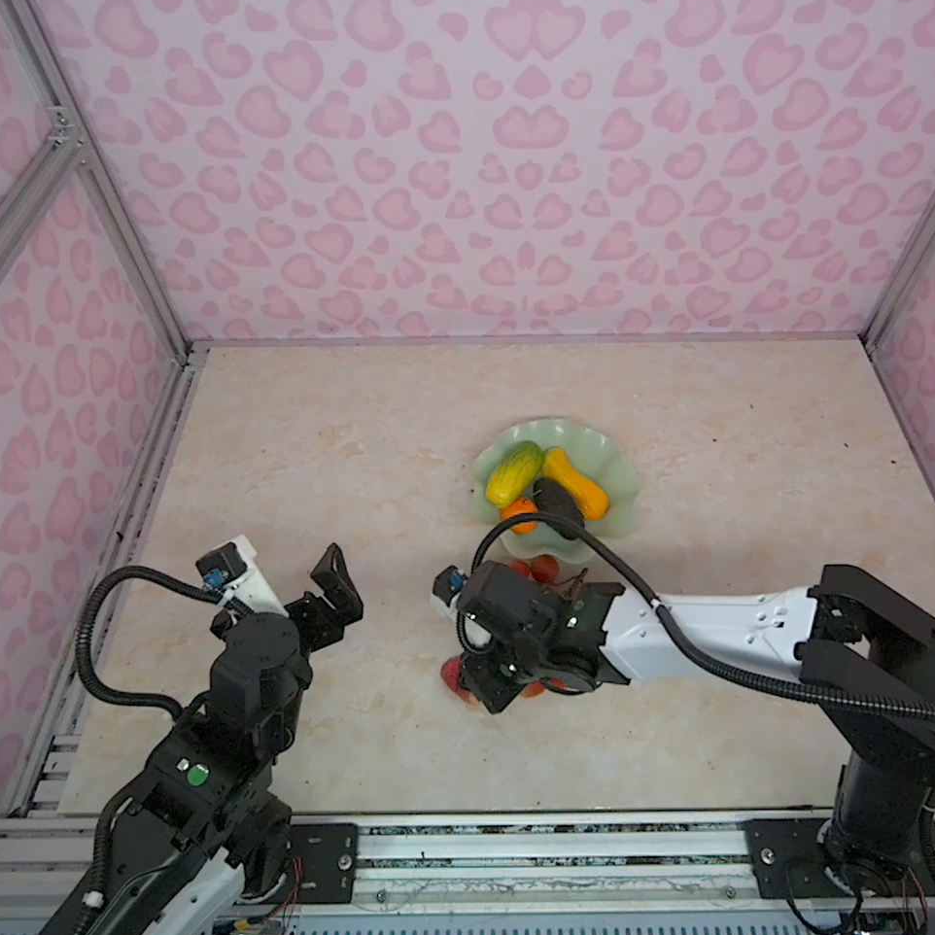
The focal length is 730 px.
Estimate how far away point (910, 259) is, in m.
1.126
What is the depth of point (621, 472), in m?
1.001
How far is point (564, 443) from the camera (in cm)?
103.9
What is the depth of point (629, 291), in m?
1.199
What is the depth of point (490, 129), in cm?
99.1
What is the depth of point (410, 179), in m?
1.041
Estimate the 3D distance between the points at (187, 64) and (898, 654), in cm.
98.6
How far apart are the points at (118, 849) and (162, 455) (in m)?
0.685
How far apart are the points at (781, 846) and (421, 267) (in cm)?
89.0
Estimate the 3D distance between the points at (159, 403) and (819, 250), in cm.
109.8
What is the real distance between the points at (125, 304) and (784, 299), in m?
1.061
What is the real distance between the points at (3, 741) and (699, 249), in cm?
113.1
